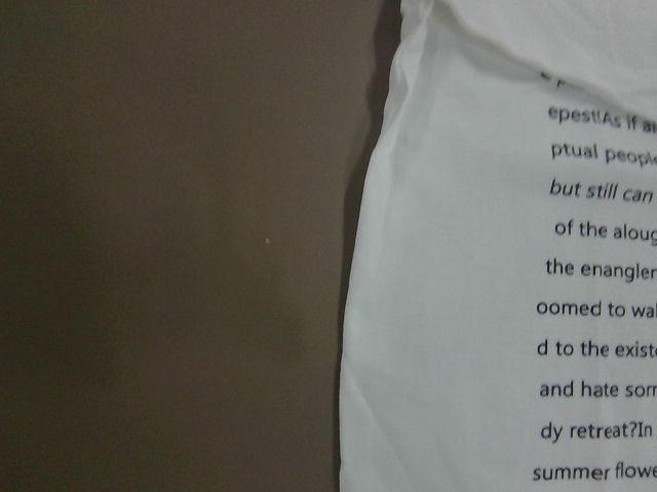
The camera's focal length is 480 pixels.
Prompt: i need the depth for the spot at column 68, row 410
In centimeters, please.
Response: About 20.8 centimetres.

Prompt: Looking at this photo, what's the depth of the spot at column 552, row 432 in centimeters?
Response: I'd say 24.3 centimetres.

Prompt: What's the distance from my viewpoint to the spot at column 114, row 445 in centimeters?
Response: Maybe 21.0 centimetres.

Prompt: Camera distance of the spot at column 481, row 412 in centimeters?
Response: About 23.8 centimetres.

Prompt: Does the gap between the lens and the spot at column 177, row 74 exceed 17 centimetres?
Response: Yes.

